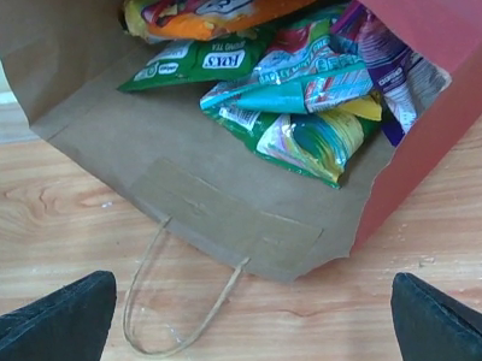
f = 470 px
1. Do you agree or disagree: the gripper isn't to the left of the orange packet near (204,3) in the wrist camera image.
Agree.
2. If a horizontal line sweeps down the photo from its top edge, which would it touch first, the orange packet near (204,3) or the green packet near (224,58)?
The orange packet.
